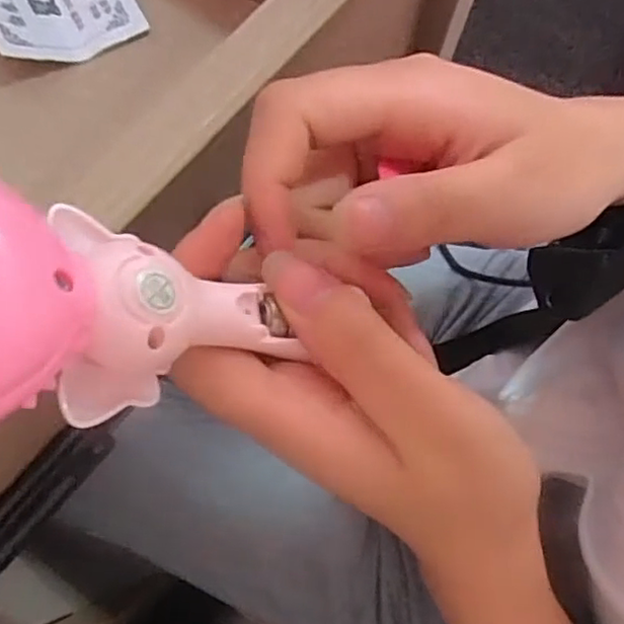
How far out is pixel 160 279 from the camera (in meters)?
0.130

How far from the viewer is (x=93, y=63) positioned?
299 millimetres

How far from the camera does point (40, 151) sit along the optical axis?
0.283m

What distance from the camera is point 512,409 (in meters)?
0.284

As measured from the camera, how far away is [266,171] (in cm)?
16.0

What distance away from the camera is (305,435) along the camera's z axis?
15.1 centimetres

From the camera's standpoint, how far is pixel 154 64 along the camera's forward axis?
302 millimetres

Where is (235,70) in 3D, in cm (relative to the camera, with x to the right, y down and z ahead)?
(-2.2, -6.9, 19.6)

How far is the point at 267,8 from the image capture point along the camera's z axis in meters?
0.202

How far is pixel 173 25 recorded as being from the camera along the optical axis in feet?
1.007
